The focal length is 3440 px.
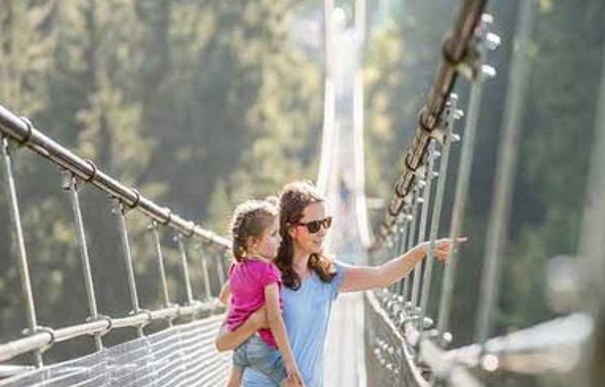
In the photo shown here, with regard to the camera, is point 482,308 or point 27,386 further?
point 27,386

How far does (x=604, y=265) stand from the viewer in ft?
7.43

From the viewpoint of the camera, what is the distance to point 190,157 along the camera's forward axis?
7932 centimetres

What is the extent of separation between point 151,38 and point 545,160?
25778mm

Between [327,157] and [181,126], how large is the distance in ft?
46.9

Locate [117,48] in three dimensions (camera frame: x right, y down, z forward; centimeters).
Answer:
(-410, -322, 7662)

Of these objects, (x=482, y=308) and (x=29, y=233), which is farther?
(x=29, y=233)

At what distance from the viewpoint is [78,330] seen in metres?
7.15

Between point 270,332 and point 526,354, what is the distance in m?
4.86

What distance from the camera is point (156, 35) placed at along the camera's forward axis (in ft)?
260

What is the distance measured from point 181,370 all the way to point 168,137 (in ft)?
227

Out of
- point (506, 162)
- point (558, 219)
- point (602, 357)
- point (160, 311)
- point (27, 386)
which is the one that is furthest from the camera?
point (558, 219)

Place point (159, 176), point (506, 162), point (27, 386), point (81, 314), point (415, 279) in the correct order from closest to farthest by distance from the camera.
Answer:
point (506, 162) < point (27, 386) < point (415, 279) < point (81, 314) < point (159, 176)

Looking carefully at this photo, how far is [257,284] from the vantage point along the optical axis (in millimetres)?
7755

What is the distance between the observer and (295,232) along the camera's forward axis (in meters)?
7.78

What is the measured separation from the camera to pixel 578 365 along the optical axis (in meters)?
2.32

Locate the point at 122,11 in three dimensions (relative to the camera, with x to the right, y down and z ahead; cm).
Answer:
(-414, -418, 7931)

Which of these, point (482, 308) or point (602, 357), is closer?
point (602, 357)

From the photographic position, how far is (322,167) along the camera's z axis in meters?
61.4

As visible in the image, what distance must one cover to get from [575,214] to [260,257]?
41.4 meters

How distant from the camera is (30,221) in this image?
65.2 metres

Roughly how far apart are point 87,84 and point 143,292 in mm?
6696

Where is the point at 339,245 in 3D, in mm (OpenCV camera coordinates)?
(779, 1077, 72067)
